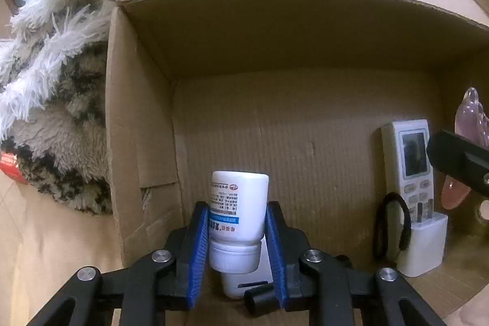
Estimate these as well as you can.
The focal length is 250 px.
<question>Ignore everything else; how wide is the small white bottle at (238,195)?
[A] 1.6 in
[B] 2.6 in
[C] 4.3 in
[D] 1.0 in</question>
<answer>[D] 1.0 in</answer>
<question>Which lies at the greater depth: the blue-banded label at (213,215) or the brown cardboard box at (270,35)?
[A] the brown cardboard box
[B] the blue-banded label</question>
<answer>[A] the brown cardboard box</answer>
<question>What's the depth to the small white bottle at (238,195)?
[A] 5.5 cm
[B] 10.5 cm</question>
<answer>[B] 10.5 cm</answer>
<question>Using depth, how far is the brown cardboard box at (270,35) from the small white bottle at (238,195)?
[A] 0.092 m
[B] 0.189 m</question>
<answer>[A] 0.092 m</answer>
